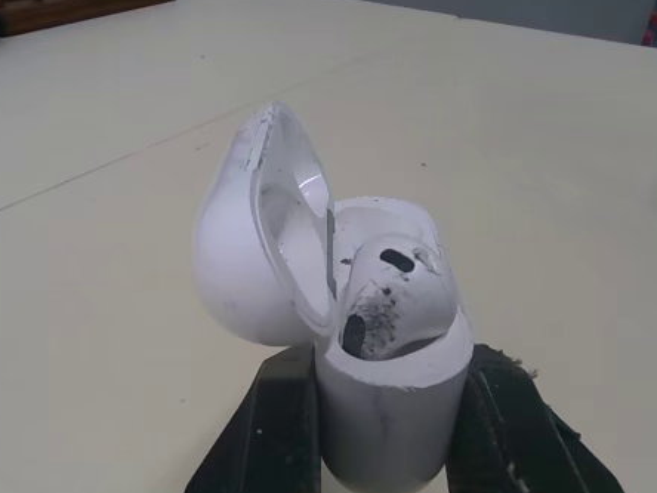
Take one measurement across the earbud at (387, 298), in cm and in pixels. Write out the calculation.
Physical size ≈ 1.5 cm
Edges: (342, 298), (457, 298)
Apparent size = 457 − 342 = 115 px
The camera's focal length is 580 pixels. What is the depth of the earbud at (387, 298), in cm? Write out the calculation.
Distance = focal length × physical size / apparent size = 580 × 1.5 / 115 = 7.6 cm
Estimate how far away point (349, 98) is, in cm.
37.3
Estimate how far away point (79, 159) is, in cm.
30.3
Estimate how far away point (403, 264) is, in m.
0.07
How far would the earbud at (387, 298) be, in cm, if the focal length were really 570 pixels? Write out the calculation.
Distance = focal length × physical size / apparent size = 570 × 1.5 / 115 = 7.4 cm
